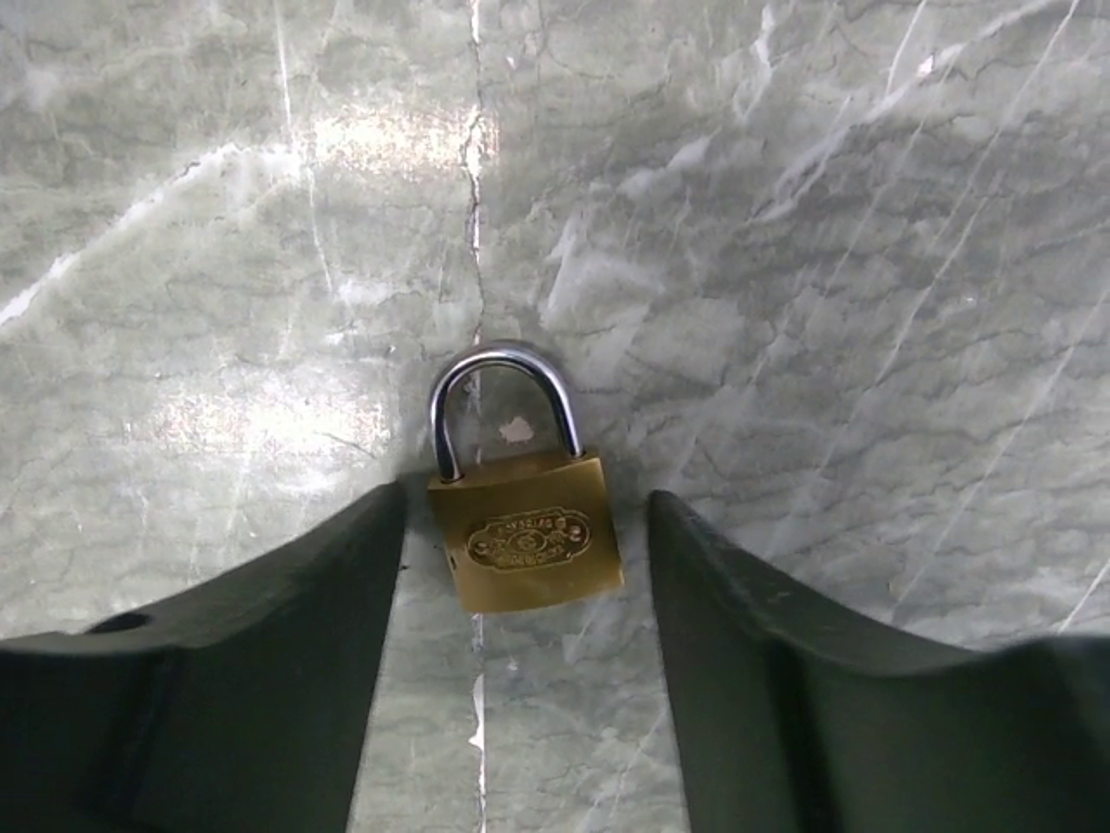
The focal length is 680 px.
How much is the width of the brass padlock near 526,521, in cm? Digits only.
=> 3.6
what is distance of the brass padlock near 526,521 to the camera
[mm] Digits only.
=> 142
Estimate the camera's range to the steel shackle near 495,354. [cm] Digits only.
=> 14.2
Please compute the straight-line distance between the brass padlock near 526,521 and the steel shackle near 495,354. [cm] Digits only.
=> 3.5
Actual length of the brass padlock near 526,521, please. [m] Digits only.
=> 0.058
